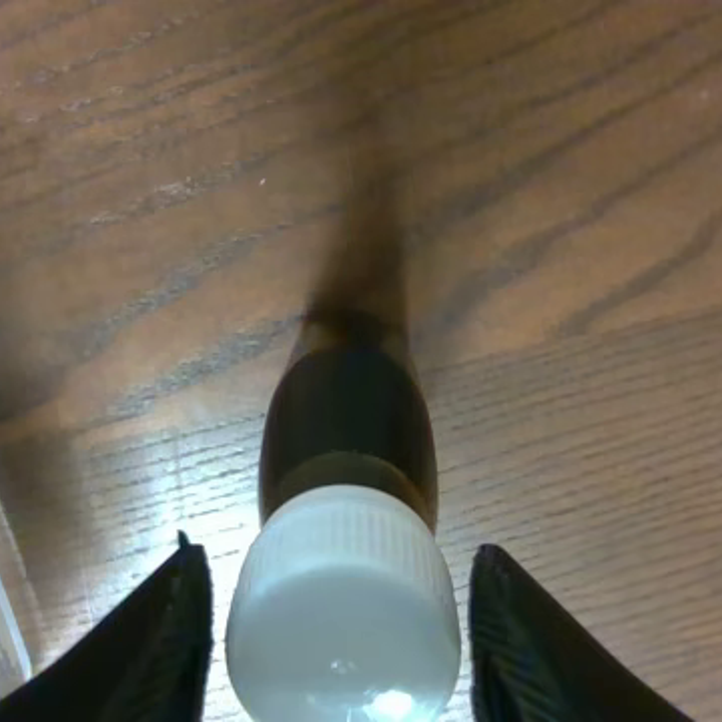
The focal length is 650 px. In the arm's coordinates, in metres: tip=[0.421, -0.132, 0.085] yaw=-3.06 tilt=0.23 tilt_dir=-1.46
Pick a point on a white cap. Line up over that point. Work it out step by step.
White cap: pixel (343, 614)
Going straight down, the gripper lands at: (339, 597)
Offset right in the image ≈ 0.001 m
Offset up in the image ≈ 0.008 m (as if seen from straight overhead; perspective puts the point's pixel below the landing spot)
Image right, in the arm's axes = (cos(yaw), sin(yaw)) = (cos(-3.06), sin(-3.06)) = (-0.997, -0.082)
Image up, in the arm's axes = (-sin(yaw), cos(yaw)) = (0.082, -0.997)
Move = offset right × image right + offset up × image up = 0.001 × (-0.997, -0.082) + 0.008 × (0.082, -0.997) = (0.000, -0.008) m
Target = tip + move = (0.421, -0.132) + (0.000, -0.008) = (0.421, -0.140) m
Length of the move = √(0.000² + (-0.008)²) = 0.008 m
Lined up before the move (within 0.02 m)? 0.008 < 0.02, so yes
